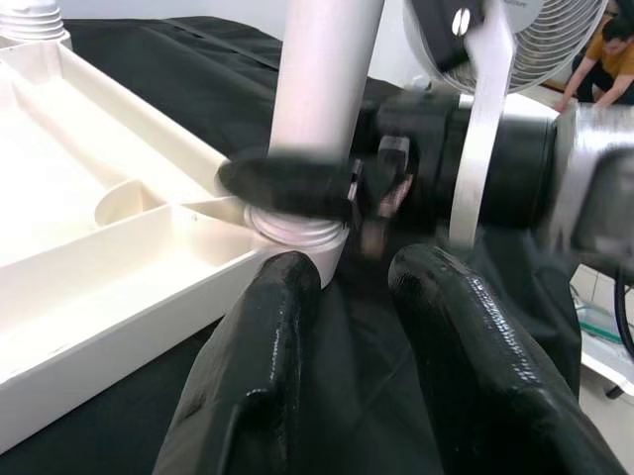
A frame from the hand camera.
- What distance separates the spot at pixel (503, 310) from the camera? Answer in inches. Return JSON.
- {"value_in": 2.6}
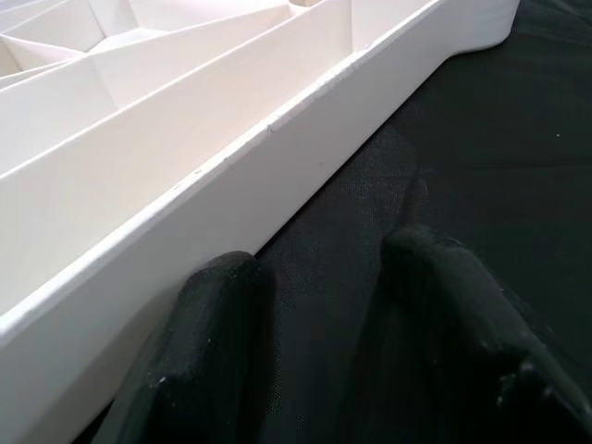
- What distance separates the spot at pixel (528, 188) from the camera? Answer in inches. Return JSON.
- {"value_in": 5.2}
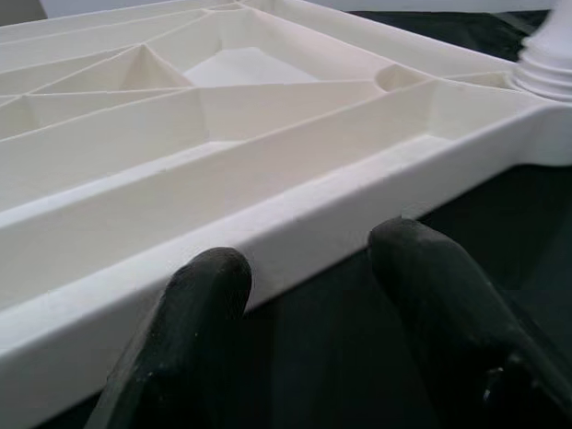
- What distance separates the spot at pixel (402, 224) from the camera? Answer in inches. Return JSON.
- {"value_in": 3.6}
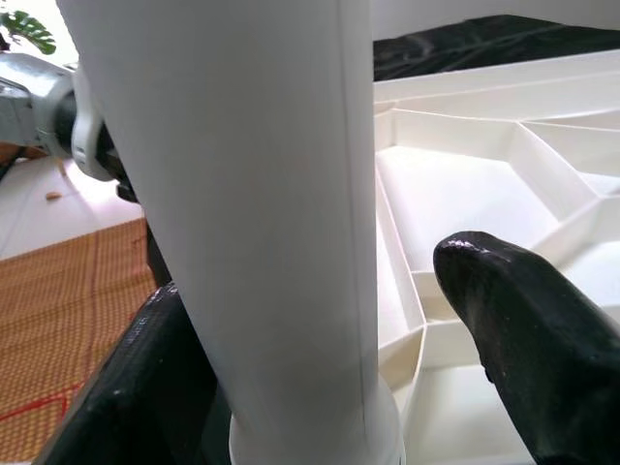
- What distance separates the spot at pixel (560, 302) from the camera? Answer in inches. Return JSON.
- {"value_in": 2.5}
